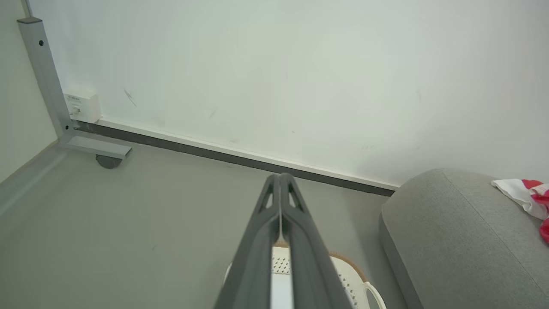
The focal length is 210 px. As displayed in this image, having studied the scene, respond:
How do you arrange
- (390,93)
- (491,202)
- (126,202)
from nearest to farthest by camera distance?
(491,202), (126,202), (390,93)

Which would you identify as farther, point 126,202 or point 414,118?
point 414,118

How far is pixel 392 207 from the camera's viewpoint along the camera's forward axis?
2.093 feet

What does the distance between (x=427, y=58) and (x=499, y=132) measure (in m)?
0.47

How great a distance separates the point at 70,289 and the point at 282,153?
672 millimetres

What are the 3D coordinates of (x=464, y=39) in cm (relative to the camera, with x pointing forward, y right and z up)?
(55.7, 53.8, 35.4)

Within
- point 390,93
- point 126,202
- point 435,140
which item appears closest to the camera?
point 126,202

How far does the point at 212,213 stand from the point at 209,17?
1.775 ft

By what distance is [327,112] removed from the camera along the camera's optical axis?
27.51 inches

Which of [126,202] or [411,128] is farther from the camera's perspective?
[411,128]

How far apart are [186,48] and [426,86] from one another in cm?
73.4

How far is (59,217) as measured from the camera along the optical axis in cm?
49.2

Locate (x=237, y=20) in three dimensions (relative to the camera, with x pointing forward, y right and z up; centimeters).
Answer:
(53.7, -9.5, 37.7)

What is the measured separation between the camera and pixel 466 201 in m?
0.47

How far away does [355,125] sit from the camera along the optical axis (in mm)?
730

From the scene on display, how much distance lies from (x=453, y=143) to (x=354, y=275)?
68.5 cm

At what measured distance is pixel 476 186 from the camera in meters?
0.49

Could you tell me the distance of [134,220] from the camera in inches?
21.42

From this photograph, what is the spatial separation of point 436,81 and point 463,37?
0.13 metres

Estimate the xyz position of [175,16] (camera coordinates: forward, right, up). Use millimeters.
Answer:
(529, -257, 385)

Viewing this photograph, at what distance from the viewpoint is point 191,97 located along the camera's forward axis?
66.3 centimetres

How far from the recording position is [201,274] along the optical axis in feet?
1.62

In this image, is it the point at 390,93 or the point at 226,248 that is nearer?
the point at 226,248
